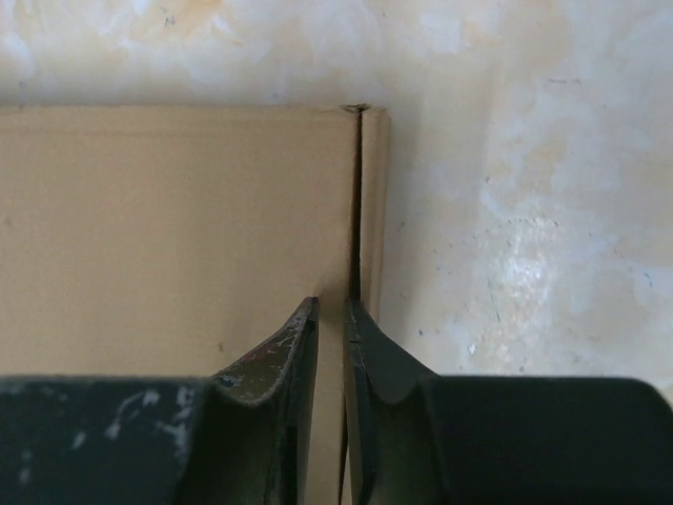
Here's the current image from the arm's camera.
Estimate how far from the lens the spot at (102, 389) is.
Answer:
Looking through the camera, the spot at (102, 389) is about 3.3 centimetres away.
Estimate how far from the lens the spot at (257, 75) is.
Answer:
Looking through the camera, the spot at (257, 75) is about 19.8 centimetres away.
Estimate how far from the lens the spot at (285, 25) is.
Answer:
Looking through the camera, the spot at (285, 25) is about 19.0 centimetres away.
